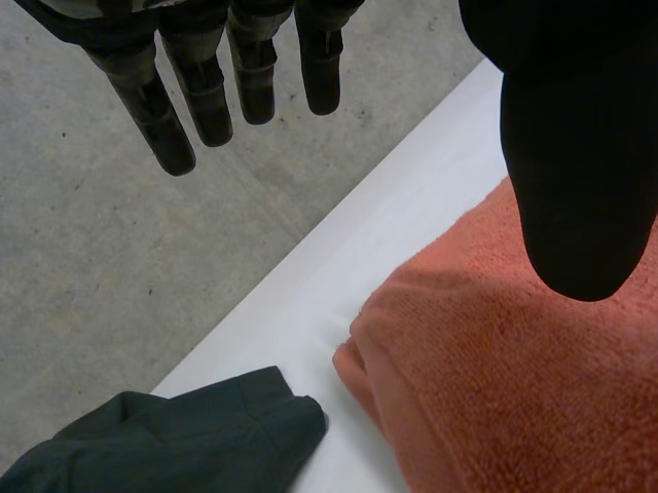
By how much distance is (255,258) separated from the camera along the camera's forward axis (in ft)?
1.99

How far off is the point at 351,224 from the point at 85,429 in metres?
0.34

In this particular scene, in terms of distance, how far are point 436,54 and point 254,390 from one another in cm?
64.1

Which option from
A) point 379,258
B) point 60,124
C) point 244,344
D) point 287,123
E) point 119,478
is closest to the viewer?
point 119,478

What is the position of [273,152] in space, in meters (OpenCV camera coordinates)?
(-0.084, -0.146, 0.604)

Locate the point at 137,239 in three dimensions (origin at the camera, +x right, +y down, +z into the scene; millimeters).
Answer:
(-262, -14, 547)

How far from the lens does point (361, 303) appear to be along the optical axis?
307 mm

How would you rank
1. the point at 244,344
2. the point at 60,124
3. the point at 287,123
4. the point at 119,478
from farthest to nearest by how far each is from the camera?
1. the point at 287,123
2. the point at 60,124
3. the point at 244,344
4. the point at 119,478

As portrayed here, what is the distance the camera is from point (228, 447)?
205mm

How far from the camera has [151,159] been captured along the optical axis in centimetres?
54.7

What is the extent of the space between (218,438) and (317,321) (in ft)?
0.46

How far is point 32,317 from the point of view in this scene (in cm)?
51.0

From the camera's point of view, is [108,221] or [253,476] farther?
[108,221]

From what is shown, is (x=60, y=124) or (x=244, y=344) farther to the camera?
(x=60, y=124)

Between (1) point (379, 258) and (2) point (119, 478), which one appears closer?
(2) point (119, 478)

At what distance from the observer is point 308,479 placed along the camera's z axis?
201 millimetres

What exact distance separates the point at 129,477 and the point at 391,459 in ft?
0.41

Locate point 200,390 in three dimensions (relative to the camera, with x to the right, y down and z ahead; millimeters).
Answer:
(-95, 104, 296)

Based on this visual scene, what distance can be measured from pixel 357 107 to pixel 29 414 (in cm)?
63.1

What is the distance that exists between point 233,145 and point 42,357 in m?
0.38

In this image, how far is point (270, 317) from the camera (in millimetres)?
431

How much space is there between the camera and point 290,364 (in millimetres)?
313

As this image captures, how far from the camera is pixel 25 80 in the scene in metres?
0.49
